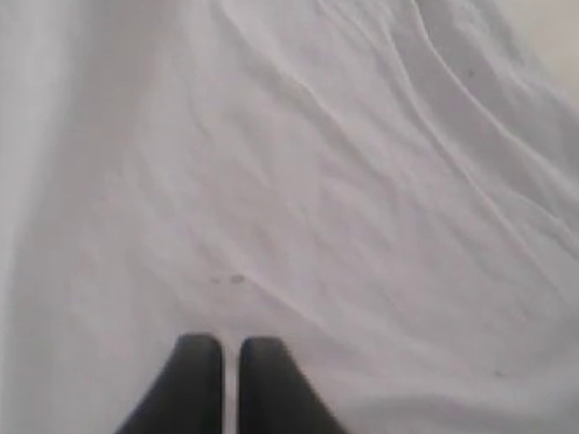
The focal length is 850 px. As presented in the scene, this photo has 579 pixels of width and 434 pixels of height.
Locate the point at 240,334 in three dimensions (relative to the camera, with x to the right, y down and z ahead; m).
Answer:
(-0.018, 0.043, 0.312)

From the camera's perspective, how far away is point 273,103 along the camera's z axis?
1.160 feet

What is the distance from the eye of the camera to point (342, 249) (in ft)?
1.143

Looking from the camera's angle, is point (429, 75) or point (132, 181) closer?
point (132, 181)

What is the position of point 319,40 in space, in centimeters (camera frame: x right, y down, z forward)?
(1.3, -7.9, 38.1)

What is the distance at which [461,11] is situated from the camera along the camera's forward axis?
1.446 ft

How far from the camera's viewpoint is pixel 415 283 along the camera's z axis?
1.190 feet

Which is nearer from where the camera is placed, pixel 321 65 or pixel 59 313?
pixel 59 313

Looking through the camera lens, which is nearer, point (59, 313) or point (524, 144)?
point (59, 313)

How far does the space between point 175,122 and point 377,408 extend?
0.441 feet

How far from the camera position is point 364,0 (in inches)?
16.04

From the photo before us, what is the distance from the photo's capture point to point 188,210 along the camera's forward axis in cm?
31.6

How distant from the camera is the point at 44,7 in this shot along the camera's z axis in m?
0.313

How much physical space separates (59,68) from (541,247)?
0.237 meters

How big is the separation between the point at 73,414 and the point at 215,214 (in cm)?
9.1

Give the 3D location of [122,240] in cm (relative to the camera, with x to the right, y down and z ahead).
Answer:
(-5.9, 0.8, 30.0)

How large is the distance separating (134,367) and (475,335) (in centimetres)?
15.5

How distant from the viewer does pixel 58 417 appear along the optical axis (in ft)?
0.888

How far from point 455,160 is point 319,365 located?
13.1cm

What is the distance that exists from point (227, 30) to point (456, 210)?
0.432 ft

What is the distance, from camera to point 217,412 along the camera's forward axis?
0.311 ft
